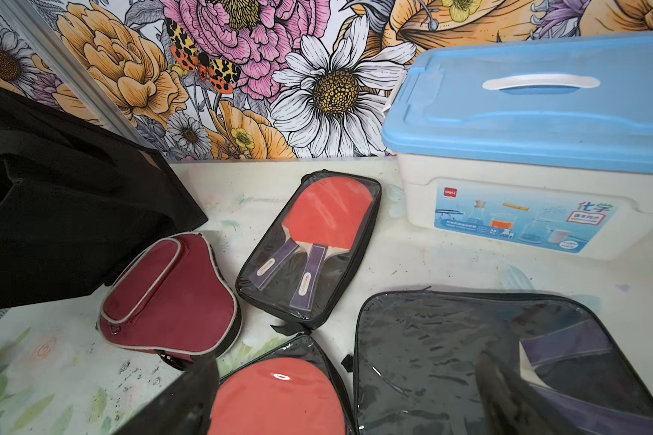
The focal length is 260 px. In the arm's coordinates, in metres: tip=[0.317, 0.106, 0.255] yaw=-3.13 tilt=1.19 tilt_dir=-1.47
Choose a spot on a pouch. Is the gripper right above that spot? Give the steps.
Pouch: pixel (439, 353)
Spot straight below the gripper: (391, 424)
Error right in the picture ≈ 0.062 m
Error up in the picture ≈ 0.060 m
Picture right, in the arm's axes = (cos(yaw), sin(yaw)) = (cos(-3.13), sin(-3.13)) = (-1.000, -0.012)
Picture up, in the arm's axes = (-sin(yaw), cos(yaw)) = (0.012, -1.000)
Move = error right · picture right + error up · picture up = 0.062 · (-1.000, -0.012) + 0.060 · (0.012, -1.000) = (-0.061, -0.061) m
Goal = tip + move = (0.317, 0.106) + (-0.061, -0.061) = (0.256, 0.045) m
Distance to move = √((-0.061)² + (-0.061)²) = 0.086 m
Lined up (within 0.02 m)? 0.086 ≥ 0.02, so no
